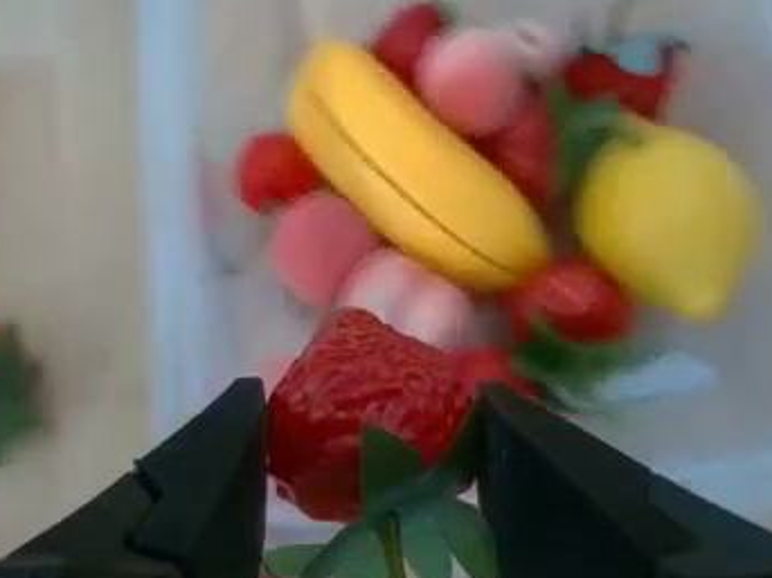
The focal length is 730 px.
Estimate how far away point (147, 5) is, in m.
0.253
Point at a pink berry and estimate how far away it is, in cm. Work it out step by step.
Position in the image: (471, 86)
Opposite edges: (453, 31), (487, 134)
Span in pixels = √((487 − 453)² + (134 − 31)²) = 108 px
True span ≈ 2.9 cm
Distance from the camera = focal length × true span ÷ span in pixels = 730 × 2.9 ÷ 108 = 19.6 cm
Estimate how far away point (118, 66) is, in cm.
24.6
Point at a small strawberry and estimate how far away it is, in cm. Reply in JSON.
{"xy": [417, 21], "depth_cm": 21.1}
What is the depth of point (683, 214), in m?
0.184
